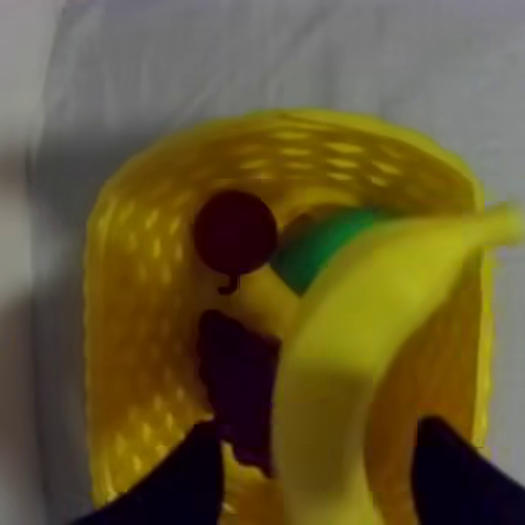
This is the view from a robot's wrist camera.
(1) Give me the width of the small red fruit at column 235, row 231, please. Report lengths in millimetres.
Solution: 49 mm
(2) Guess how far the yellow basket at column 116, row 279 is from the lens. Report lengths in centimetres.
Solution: 26.9 cm
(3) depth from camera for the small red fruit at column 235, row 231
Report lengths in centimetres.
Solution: 30.6 cm
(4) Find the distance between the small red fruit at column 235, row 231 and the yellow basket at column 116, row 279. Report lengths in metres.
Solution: 0.074 m
